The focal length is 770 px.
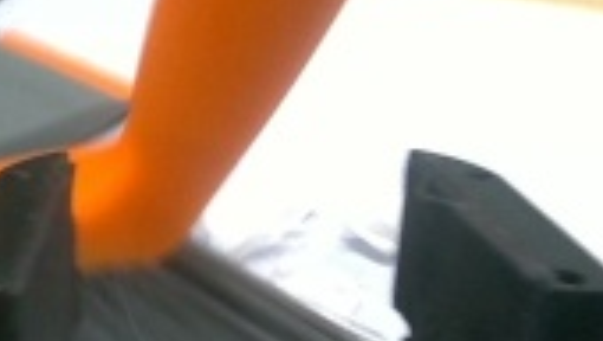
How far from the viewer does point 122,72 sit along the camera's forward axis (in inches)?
18.63

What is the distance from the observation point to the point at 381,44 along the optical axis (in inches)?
17.38

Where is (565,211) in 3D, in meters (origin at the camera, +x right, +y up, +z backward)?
(0.101, -0.016, -0.323)

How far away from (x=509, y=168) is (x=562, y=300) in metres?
0.28

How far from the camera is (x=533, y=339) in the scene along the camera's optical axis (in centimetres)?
7.8

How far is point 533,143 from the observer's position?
1.169ft

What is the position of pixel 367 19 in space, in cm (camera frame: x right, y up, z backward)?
(3.6, 8.8, -46.4)

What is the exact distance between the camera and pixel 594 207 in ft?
1.06

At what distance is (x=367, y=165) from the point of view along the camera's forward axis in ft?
1.20

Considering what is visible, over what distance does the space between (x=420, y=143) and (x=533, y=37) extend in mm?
97

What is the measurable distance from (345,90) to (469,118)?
6.8cm

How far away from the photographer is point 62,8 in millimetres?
557

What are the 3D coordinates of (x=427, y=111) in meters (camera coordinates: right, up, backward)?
(0.059, 0.028, -0.388)

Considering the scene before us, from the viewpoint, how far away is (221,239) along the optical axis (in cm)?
33.8

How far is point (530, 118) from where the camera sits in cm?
36.9

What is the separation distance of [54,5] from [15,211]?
1.711 feet
